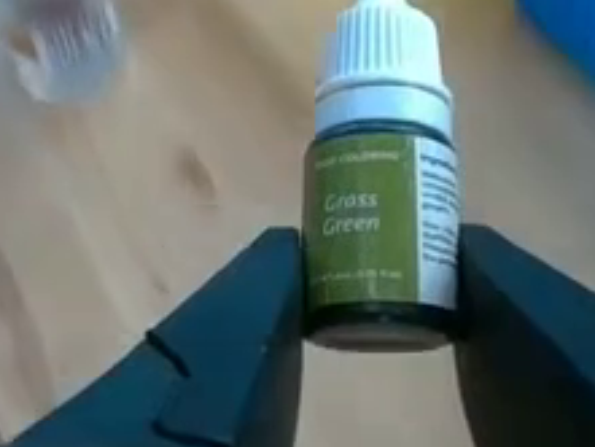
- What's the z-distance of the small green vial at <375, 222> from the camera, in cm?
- Looking through the camera, the small green vial at <375, 222> is about 9.5 centimetres away.
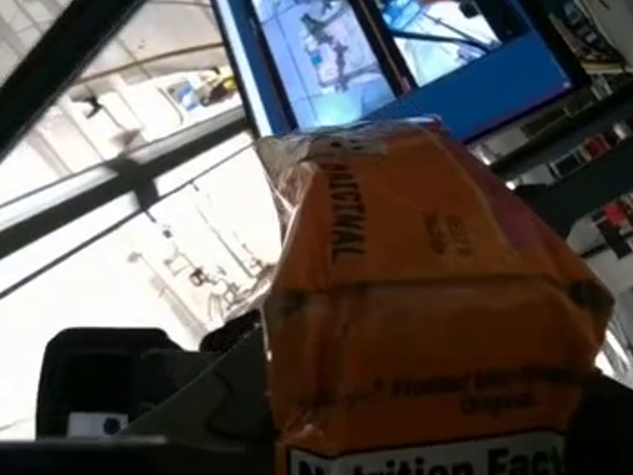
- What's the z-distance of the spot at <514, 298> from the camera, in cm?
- Looking through the camera, the spot at <514, 298> is about 6.4 centimetres away.
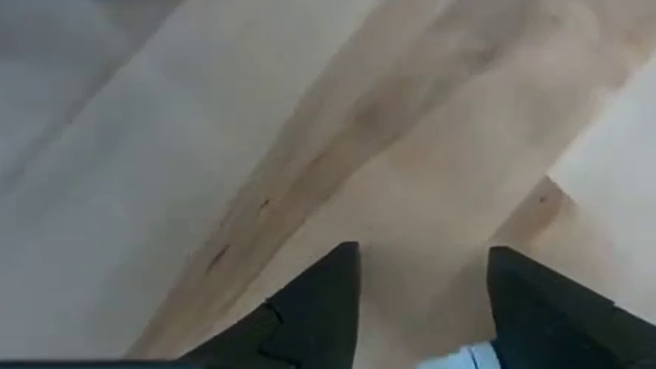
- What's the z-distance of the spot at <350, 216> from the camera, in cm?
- Looking through the camera, the spot at <350, 216> is about 10.8 centimetres away.
